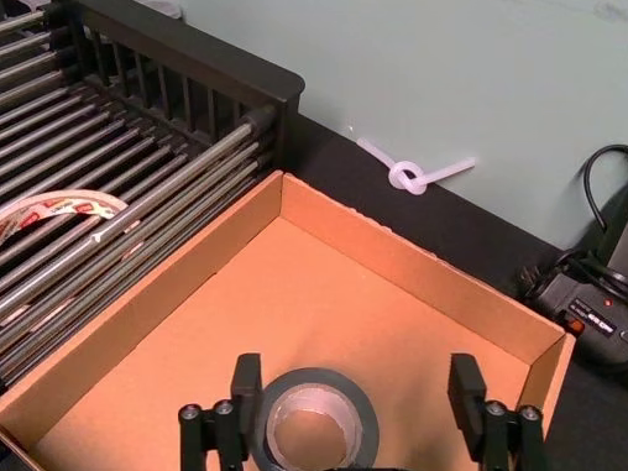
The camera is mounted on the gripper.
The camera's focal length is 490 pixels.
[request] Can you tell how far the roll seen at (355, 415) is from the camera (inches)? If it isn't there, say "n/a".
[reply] 9.1
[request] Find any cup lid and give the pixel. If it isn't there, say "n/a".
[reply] n/a
